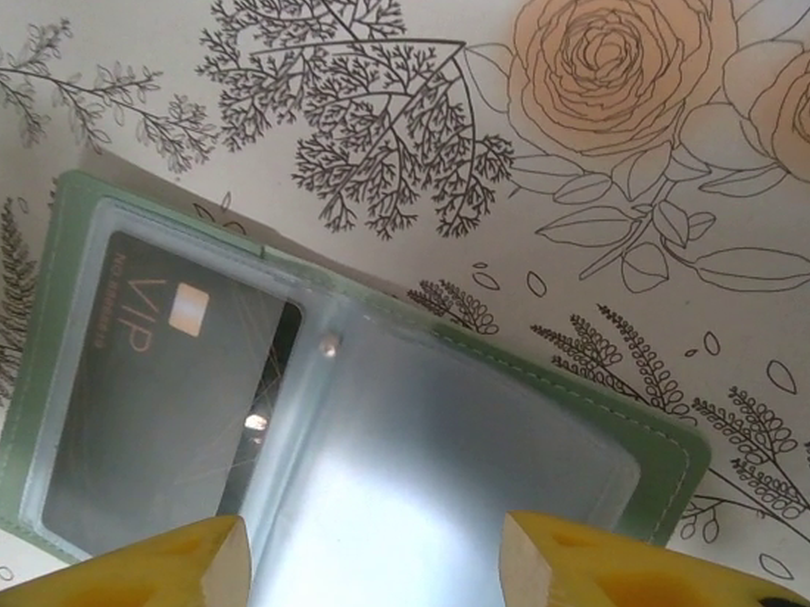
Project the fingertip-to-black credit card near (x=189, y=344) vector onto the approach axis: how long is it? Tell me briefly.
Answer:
Approximately 5.3 cm.
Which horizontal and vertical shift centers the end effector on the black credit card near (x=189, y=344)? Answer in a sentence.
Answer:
That's 4.3 cm to the left and 0.9 cm up.
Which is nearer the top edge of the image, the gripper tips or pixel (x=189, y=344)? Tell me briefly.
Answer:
Pixel (x=189, y=344) is nearer the top of the image than the gripper tips.
